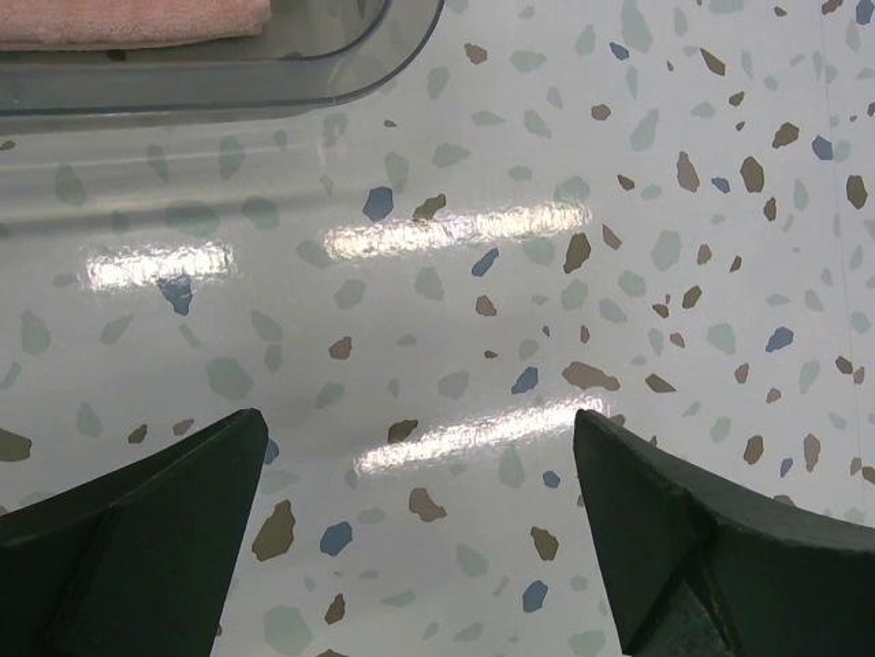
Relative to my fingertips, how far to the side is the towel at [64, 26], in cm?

Probably 12 cm left.

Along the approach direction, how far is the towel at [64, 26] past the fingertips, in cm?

Approx. 11 cm.

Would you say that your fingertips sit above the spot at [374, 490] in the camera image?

Yes.

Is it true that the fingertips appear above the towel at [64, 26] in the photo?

No.

